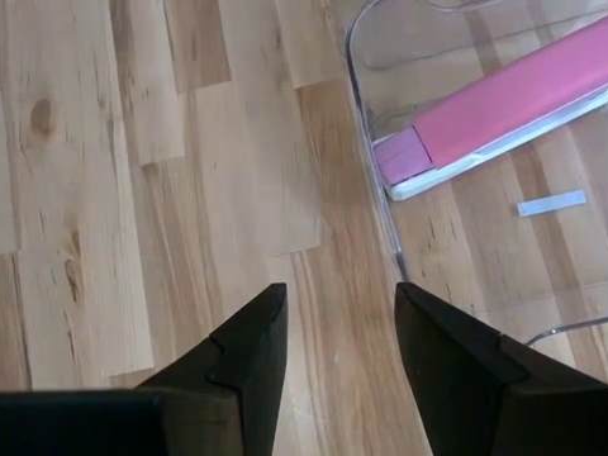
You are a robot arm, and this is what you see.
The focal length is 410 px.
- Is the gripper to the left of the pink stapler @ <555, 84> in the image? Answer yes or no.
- Yes
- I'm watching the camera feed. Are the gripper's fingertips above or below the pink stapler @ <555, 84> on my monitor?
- Below
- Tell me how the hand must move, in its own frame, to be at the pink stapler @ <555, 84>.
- Right: 11.8 cm, up: 5.2 cm and forward: 12.9 cm
